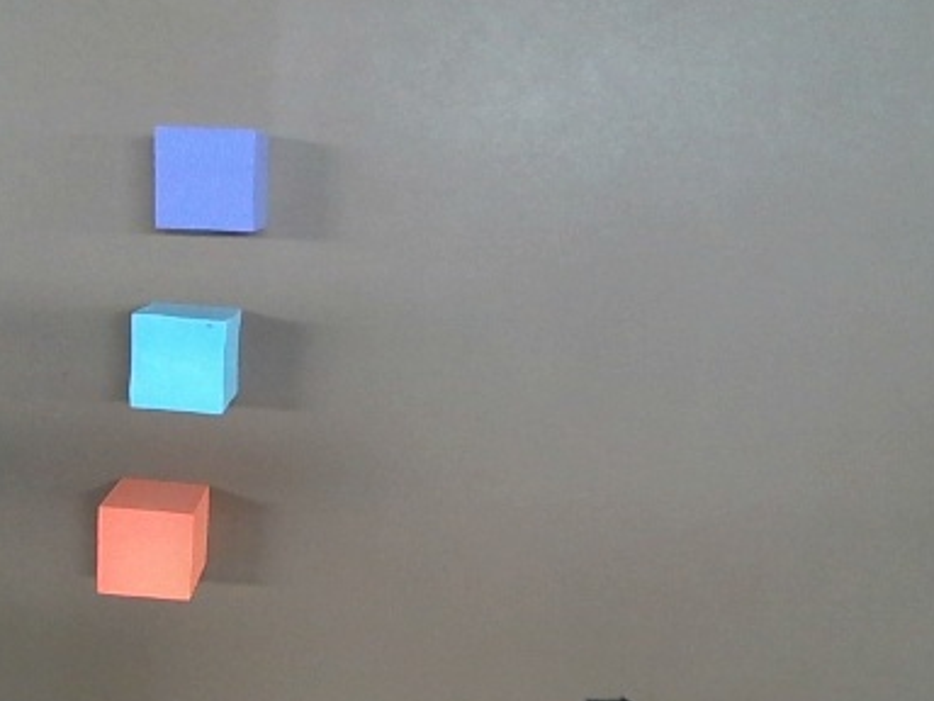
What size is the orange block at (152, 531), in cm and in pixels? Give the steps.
Actual size ≈ 7.8 cm
Opposite edges: (147, 597), (156, 481)
Size in the image = √((156 - 147)² + (597 - 481)²) = 116 px
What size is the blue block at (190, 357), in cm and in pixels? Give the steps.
Actual size ≈ 6.4 cm
Opposite edges: (133, 355), (237, 360)
Size in the image = √((237 - 133)² + (360 - 355)²) = 104 px
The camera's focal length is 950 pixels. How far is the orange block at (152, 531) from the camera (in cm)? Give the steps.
Distance = focal length × actual size / size in the image = 950 × 7.8 / 116 = 63.9 cm
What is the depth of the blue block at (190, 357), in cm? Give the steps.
Distance = focal length × actual size / size in the image = 950 × 6.4 / 104 = 58.5 cm
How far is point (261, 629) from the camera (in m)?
0.679
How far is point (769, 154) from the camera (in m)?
0.599
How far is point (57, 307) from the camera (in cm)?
63.5
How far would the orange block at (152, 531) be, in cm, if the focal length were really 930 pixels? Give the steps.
Distance = focal length × actual size / size in the image = 930 × 7.8 / 116 = 62.5 cm
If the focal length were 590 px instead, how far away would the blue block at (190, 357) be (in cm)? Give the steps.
Distance = focal length × actual size / size in the image = 590 × 6.4 / 104 = 36.3 cm
